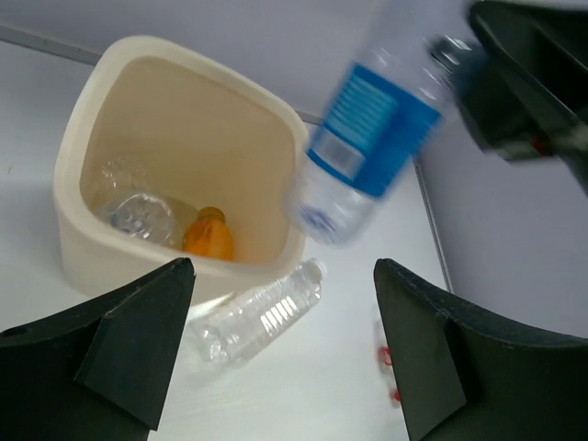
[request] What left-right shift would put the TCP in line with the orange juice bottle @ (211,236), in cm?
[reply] Left 10.2 cm
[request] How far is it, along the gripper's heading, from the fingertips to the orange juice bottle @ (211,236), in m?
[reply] 0.198 m
